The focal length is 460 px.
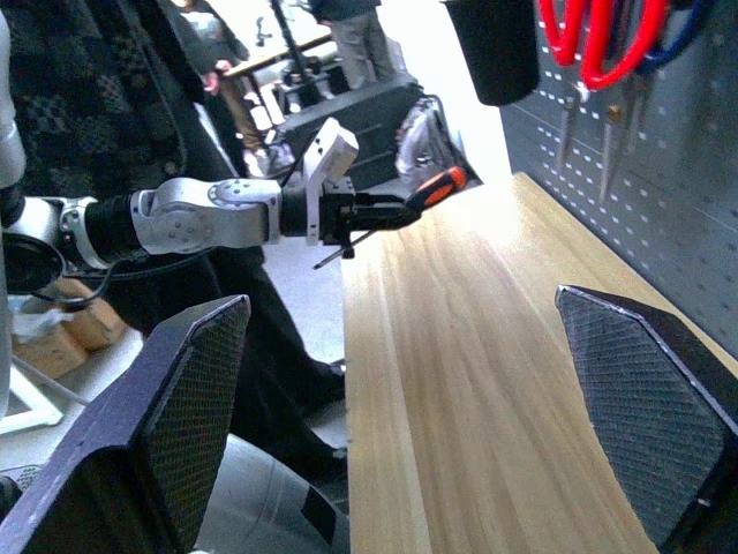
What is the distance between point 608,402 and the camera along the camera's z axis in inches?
3.32

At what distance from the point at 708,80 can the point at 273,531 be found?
0.485 m

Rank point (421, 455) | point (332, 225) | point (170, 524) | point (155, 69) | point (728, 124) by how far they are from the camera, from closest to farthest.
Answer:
point (170, 524)
point (728, 124)
point (421, 455)
point (332, 225)
point (155, 69)

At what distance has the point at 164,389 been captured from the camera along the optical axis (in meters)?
0.065

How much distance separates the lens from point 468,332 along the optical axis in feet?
1.427

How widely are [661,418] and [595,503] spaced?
25.0 centimetres

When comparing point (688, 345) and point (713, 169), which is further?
point (713, 169)

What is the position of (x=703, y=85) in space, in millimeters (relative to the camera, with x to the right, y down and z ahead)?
(196, -109, 259)

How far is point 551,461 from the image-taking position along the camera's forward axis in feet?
0.991

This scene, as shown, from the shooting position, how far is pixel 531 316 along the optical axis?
1.377ft

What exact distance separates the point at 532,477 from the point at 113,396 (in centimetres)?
30.0

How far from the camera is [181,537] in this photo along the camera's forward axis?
0.067m

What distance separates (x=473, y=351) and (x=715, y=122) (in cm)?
24.2

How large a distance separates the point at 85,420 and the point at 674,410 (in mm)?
84

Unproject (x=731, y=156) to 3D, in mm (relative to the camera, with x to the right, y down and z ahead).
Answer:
(214, -69, 261)

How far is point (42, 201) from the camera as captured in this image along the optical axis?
15.13 inches

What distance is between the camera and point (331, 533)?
0.472 m

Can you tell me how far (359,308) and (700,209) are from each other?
1.115 ft

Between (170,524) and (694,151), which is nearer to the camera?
(170,524)

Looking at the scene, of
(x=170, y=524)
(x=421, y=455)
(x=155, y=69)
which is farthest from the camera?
(x=155, y=69)

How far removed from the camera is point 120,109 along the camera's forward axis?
0.575 metres

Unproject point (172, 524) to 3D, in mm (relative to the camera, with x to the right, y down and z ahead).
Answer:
(-27, 36, 65)

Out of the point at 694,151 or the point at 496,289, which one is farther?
the point at 496,289
